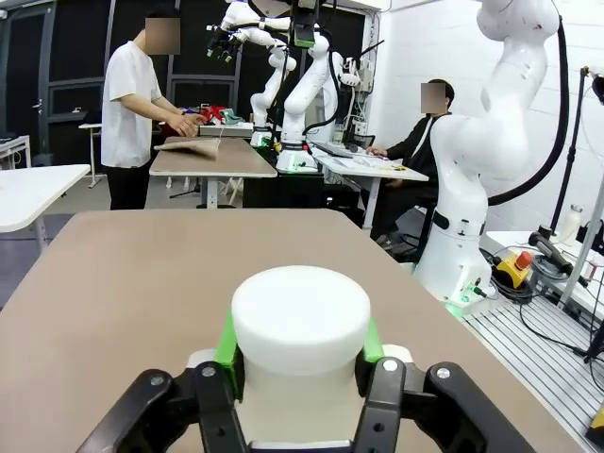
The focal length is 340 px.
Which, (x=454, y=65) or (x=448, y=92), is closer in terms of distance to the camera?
(x=448, y=92)

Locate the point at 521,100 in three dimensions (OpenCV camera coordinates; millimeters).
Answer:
(435, -260, 541)

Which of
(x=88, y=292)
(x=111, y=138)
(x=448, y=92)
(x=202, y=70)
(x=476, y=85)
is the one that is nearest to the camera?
(x=88, y=292)

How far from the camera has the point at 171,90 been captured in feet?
13.382

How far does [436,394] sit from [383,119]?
4561mm

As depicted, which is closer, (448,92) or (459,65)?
(448,92)

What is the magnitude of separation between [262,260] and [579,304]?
799 millimetres

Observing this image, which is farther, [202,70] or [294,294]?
[202,70]

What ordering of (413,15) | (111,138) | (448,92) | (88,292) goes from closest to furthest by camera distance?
(88,292), (111,138), (448,92), (413,15)

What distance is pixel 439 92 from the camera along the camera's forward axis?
2107mm

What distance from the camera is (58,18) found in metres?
3.212

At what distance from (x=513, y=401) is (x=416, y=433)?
12.4 centimetres

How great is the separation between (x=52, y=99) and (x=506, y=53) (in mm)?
5281

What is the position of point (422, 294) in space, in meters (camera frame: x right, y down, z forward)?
(0.175, 0.090, 0.467)

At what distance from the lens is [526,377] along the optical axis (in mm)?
483

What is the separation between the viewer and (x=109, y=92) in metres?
1.362

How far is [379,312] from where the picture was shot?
41.9cm

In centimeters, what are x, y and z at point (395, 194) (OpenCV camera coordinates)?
(59.9, -23.6, 209.8)

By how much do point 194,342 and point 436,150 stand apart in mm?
600

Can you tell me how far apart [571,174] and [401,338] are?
7.772 feet

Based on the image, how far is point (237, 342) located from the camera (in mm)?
112

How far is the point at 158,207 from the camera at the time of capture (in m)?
3.370

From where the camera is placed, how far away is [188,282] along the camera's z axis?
1.432 ft
